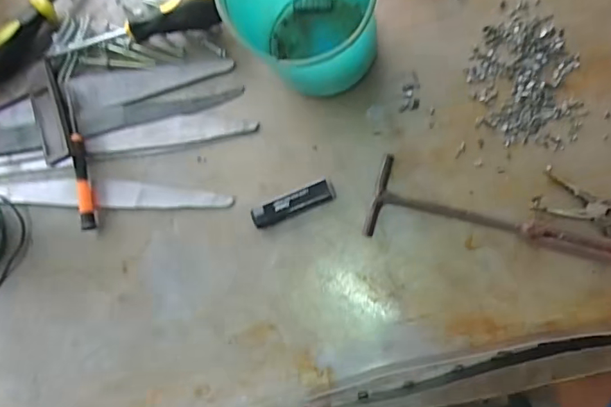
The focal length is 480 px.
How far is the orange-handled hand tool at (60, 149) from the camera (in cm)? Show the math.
Opposite edges: (43, 60), (90, 230)
Actual size parallel to the image plane ≈ 17.6 cm
Apparent size = √((90 − 43)² + (230 − 60)²) = 176 px
Distance = focal length × actual size ÷ apparent size = 480 × 17.6 ÷ 176 = 48.0 cm
